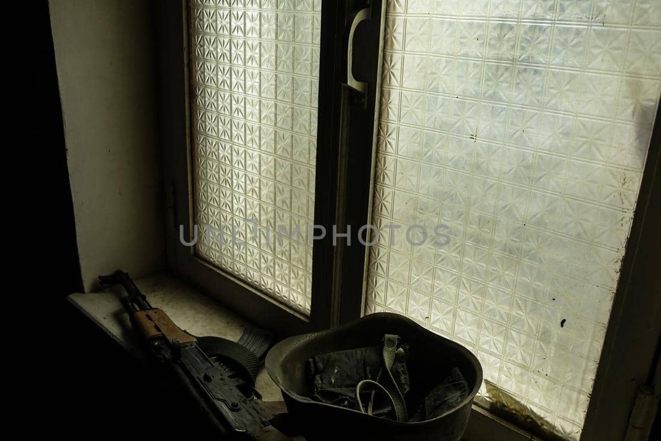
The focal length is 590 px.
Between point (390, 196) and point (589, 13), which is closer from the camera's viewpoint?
point (589, 13)

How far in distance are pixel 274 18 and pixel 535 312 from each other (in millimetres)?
736

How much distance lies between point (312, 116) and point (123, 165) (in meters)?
0.64

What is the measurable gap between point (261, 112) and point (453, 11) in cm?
49

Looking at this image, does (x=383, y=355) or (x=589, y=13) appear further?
(x=383, y=355)

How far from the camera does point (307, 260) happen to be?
1252mm

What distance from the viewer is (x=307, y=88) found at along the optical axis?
115cm

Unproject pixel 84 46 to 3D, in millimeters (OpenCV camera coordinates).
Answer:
(-587, -414, 1404)

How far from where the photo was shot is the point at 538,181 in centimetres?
86

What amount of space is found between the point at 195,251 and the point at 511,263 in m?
0.93

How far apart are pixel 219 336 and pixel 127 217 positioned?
0.45 m

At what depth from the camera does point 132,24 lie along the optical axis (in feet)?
4.80

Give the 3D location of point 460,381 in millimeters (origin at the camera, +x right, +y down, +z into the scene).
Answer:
(197, 245, 902)

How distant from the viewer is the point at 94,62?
143 centimetres

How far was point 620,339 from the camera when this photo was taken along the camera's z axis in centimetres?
81

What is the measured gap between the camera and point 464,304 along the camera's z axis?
100cm

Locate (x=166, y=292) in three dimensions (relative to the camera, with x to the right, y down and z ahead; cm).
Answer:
(-45, 20, 160)

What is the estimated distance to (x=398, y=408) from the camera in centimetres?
93

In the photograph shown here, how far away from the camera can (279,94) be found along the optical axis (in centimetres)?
121

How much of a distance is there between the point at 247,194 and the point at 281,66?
0.31m

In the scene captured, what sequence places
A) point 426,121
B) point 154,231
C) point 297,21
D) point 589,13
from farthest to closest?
point 154,231 > point 297,21 > point 426,121 > point 589,13

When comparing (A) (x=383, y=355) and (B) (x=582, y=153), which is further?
(A) (x=383, y=355)

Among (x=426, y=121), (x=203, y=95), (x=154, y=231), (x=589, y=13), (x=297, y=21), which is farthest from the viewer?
(x=154, y=231)
